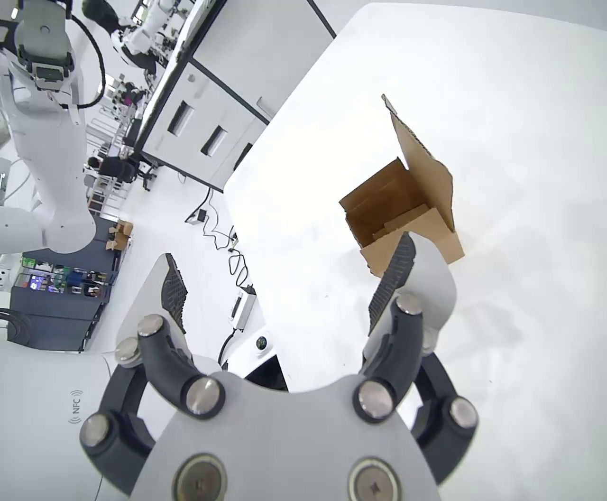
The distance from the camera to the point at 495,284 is 8.5 inches.
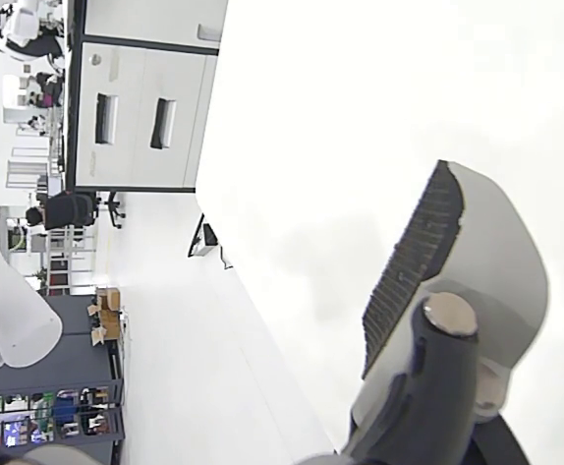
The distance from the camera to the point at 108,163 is 40.6 inches.
